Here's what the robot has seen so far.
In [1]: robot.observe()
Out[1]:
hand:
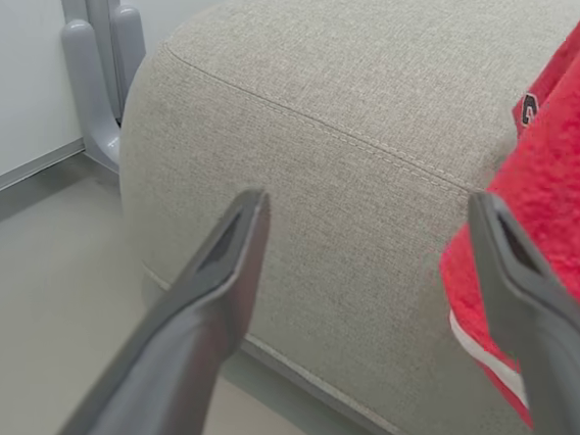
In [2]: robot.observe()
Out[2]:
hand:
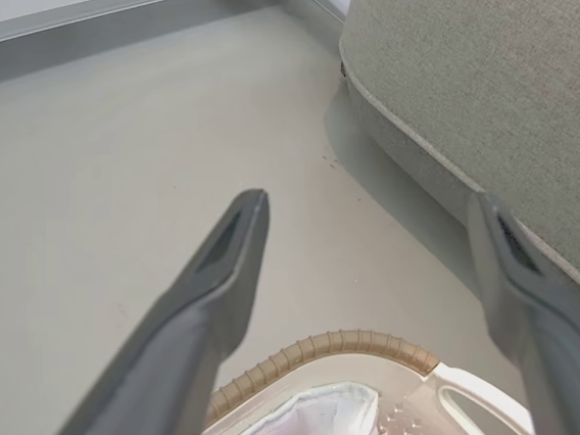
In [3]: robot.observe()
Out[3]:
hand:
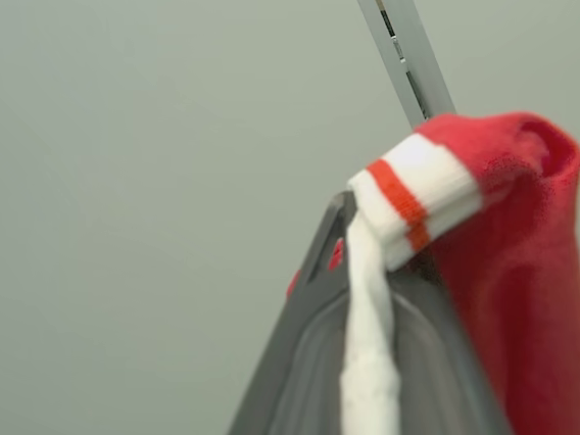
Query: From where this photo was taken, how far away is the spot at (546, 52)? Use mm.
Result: Roughly 743 mm.
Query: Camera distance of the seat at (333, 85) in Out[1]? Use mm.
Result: Depth: 345 mm.
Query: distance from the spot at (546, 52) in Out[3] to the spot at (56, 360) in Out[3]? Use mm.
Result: About 785 mm.
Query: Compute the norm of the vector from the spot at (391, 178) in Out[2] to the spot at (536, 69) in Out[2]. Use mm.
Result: Approximately 248 mm.
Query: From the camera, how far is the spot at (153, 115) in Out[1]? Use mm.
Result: Roughly 400 mm from the viewpoint.
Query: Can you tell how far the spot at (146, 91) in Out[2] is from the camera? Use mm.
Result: About 570 mm from the camera.
